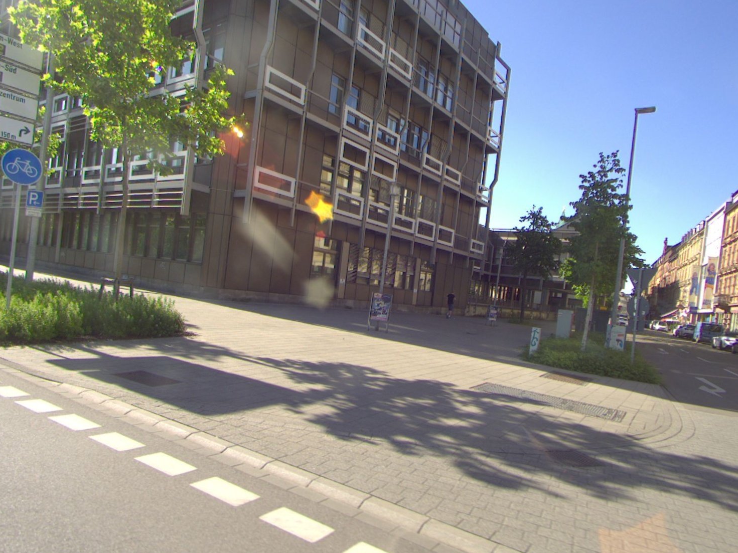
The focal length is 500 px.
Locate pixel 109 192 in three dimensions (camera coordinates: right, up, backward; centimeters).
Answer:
(-1284, 399, -2493)

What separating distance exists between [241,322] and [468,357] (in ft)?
22.1

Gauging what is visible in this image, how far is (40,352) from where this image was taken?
7.97m

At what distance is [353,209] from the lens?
27.3 metres

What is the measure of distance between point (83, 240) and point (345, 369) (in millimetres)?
25763

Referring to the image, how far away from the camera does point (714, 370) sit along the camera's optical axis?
1915 cm

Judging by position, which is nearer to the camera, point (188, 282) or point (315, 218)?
point (188, 282)

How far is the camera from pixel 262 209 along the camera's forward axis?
879 inches

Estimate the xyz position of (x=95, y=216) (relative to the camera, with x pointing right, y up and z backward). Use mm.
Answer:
(-15396, 3224, -28242)

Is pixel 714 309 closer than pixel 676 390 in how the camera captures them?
No

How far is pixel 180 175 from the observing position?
22.5 meters

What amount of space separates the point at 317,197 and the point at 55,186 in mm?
15432

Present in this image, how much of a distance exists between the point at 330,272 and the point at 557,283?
35.7 m

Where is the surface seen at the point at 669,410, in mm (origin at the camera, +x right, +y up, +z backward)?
(5589, -2401, -9038)

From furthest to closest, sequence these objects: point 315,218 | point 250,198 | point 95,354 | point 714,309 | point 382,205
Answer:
point 714,309, point 382,205, point 315,218, point 250,198, point 95,354

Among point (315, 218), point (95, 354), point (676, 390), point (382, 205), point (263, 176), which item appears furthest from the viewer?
point (382, 205)

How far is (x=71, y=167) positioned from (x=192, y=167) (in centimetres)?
1516

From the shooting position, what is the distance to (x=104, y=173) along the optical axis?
81.2ft

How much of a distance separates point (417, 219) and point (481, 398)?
75.9 ft

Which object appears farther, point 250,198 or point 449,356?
point 250,198

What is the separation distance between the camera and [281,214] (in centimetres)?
2317

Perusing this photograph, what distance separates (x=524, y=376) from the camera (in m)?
10.8

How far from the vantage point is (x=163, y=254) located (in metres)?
23.5
